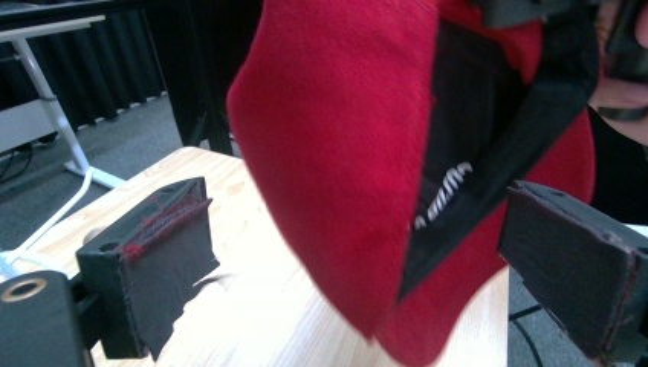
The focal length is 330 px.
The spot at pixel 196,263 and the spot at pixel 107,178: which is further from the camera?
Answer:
The spot at pixel 107,178
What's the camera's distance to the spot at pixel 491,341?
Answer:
Approx. 33 cm
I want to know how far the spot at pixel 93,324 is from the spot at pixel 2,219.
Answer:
Approx. 188 cm
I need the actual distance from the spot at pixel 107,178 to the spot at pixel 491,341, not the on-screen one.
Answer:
Approx. 175 cm
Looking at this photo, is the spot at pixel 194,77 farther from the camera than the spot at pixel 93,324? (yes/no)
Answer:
Yes
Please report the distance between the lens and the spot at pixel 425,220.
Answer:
Approx. 20 cm
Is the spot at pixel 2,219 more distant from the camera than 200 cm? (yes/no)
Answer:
No
